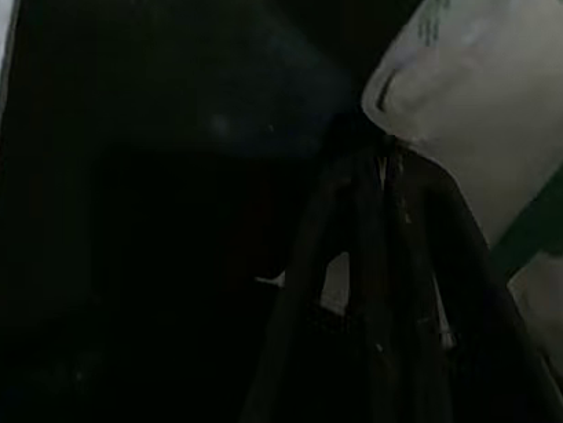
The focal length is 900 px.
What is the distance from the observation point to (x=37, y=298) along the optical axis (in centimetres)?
17.4

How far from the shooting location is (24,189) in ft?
0.548

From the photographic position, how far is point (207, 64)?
15.4 cm

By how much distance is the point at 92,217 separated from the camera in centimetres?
16.7

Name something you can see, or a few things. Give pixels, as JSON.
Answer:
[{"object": "white pouch", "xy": [540, 90]}]

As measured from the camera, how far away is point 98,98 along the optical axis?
0.521ft

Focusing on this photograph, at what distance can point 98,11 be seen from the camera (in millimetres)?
154

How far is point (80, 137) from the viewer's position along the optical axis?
0.162 m
